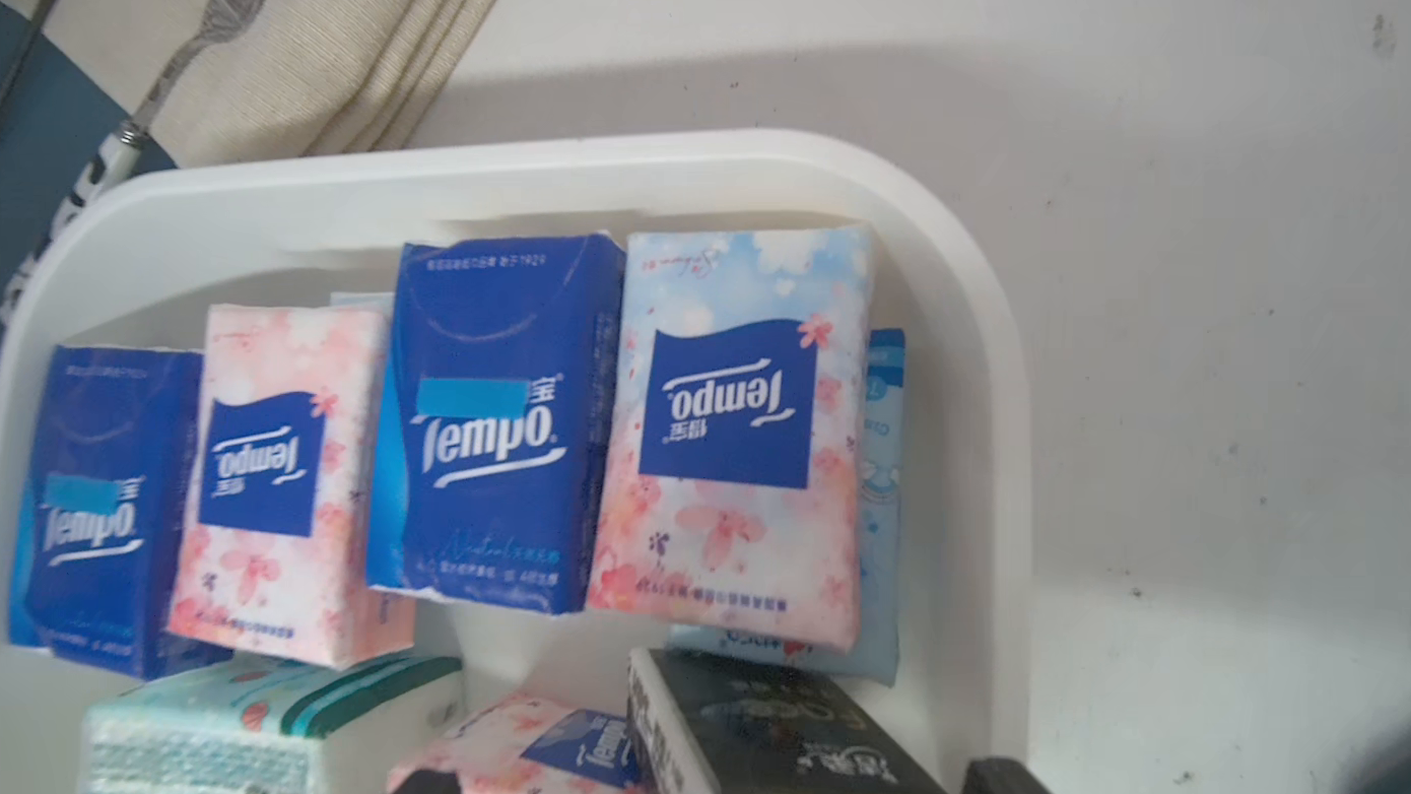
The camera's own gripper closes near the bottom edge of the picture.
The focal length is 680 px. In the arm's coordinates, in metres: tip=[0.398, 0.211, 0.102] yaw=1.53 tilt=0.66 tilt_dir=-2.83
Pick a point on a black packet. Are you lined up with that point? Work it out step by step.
Black packet: at (782, 755)
Spot straight below the gripper: (709, 750)
Gap right in the image: about 0.011 m
Gap up in the image: about -0.002 m
Image right, in the arm's axes = (cos(yaw), sin(yaw)) = (cos(1.53), sin(1.53)) = (0.041, 0.999)
Image up, in the arm's axes = (-sin(yaw), cos(yaw)) = (-0.999, 0.041)
Move = gap right * image right + gap up * image up = 0.011 * (0.041, 0.999) + (-0.002) * (-0.999, 0.041) = (0.002, 0.011) m
Goal = tip + move = (0.398, 0.211) + (0.002, 0.011) = (0.400, 0.222) m
Length of the move = sqrt(0.002^2 + 0.011^2) = 0.011 m
Lined up (within 0.02 m)? 0.011 < 0.02, so yes
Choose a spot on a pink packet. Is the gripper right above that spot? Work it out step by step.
Pink packet: at (540, 777)
Spot straight below the gripper: (709, 750)
Gap right in the image: about -0.041 m
Gap up in the image: about -0.017 m
Image right, in the arm's axes = (cos(yaw), sin(yaw)) = (cos(1.53), sin(1.53)) = (0.041, 0.999)
Image up, in the arm's axes = (-sin(yaw), cos(yaw)) = (-0.999, 0.041)
Move = gap right * image right + gap up * image up = -0.041 * (0.041, 0.999) + (-0.017) * (-0.999, 0.041) = (0.015, -0.042) m
Goal = tip + move = (0.398, 0.211) + (0.015, -0.042) = (0.413, 0.169) m
Length of the move = sqrt(0.015^2 + (-0.042)^2) = 0.045 m
Lined up (within 0.02 m)? 0.045 >= 0.02, so no
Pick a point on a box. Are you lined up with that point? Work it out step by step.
Box: at (488, 161)
Spot straight below the gripper: (709, 750)
Gap right in the image: about -0.048 m
Gap up in the image: about 0.103 m
Image right, in the arm's axes = (cos(yaw), sin(yaw)) = (cos(1.53), sin(1.53)) = (0.041, 0.999)
Image up, in the arm's axes = (-sin(yaw), cos(yaw)) = (-0.999, 0.041)
Move = gap right * image right + gap up * image up = -0.048 * (0.041, 0.999) + 0.103 * (-0.999, 0.041) = (-0.105, -0.044) m
Goal = tip + move = (0.398, 0.211) + (-0.105, -0.044) = (0.293, 0.167) m
Length of the move = sqrt((-0.105)^2 + (-0.044)^2) = 0.114 m
Lined up (within 0.02 m)? 0.114 >= 0.02, so no
